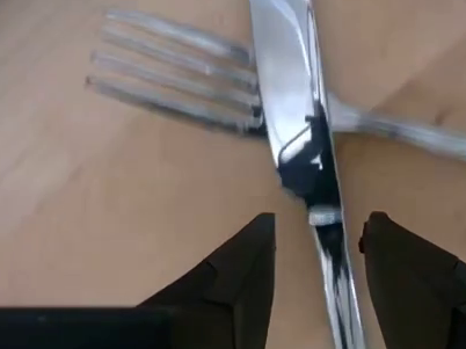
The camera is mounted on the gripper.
Question: How much left-right adjustment before the fingers are lined up with the fork seen at x=176, y=77? Roughly is fine.
Answer: Left by 5 cm.

Question: Distance of the fork seen at x=176, y=77 from the lens? Roughly is fine.
Answer: 12 cm.

Question: How much space is there between your fingertips and the table knife seen at x=304, y=129? Roughly is fine.
Answer: 3 cm.

